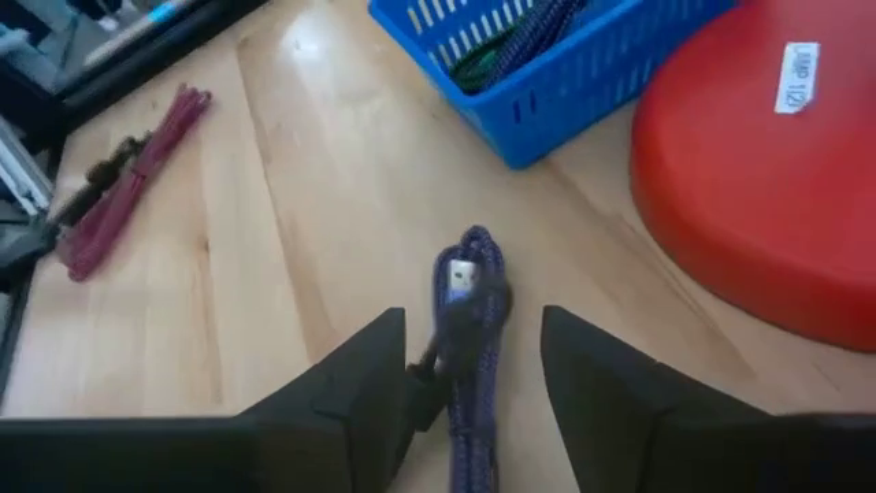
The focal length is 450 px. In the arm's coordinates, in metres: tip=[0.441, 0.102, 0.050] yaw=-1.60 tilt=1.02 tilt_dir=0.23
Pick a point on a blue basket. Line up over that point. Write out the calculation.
Blue basket: pixel (591, 73)
Spot straight below the gripper: (534, 394)
Offset right in the image ≈ 0.046 m
Offset up in the image ≈ 0.110 m
Image right, in the arm's axes = (cos(yaw), sin(yaw)) = (cos(-1.60), sin(-1.60)) = (-0.029, -1.000)
Image up, in the arm's axes = (-sin(yaw), cos(yaw)) = (1.000, -0.029)
Move = offset right × image right + offset up × image up = 0.046 × (-0.029, -1.000) + 0.110 × (1.000, -0.029) = (0.109, -0.049) m
Goal = tip + move = (0.441, 0.102) + (0.109, -0.049) = (0.550, 0.053) m
Distance to move = √(0.109² + (-0.049)²) = 0.120 m
Already lined up (within 0.02 m)? 0.120 ≥ 0.02, so no
